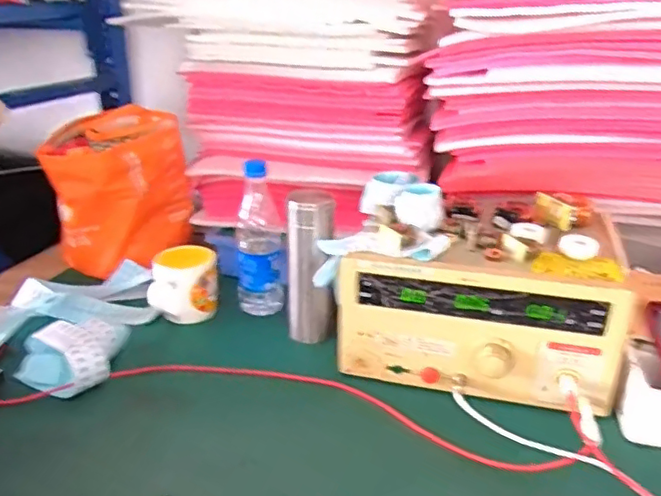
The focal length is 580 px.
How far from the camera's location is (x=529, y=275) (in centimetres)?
65.3

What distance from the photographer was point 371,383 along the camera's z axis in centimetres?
73.3

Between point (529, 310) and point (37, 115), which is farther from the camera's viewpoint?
point (37, 115)

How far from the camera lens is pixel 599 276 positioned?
2.092 ft

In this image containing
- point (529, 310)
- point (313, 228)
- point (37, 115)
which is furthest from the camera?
point (37, 115)

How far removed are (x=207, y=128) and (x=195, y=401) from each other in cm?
53.6

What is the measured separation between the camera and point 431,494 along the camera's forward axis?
1.986 ft

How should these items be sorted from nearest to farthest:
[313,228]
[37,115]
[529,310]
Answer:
[529,310]
[313,228]
[37,115]

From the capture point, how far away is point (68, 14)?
1196mm

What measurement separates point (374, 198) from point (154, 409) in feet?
1.257

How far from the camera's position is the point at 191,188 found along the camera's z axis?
3.371ft

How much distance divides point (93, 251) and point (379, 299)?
52.8 centimetres

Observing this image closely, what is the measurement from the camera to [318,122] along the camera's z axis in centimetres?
100.3

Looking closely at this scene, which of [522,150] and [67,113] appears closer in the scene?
[522,150]

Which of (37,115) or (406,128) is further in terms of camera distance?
(37,115)

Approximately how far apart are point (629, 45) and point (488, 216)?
277mm

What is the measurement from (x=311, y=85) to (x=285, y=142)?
110 mm

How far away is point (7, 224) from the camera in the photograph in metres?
1.136

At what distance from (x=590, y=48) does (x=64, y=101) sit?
92.7 cm

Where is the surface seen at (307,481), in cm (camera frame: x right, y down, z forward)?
(-2.5, 25.3, 63.4)

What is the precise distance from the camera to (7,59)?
1051 mm

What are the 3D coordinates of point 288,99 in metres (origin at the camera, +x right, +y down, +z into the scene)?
(-0.072, -0.255, 1.004)

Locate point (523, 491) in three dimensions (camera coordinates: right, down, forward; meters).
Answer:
(0.188, 0.237, 0.567)
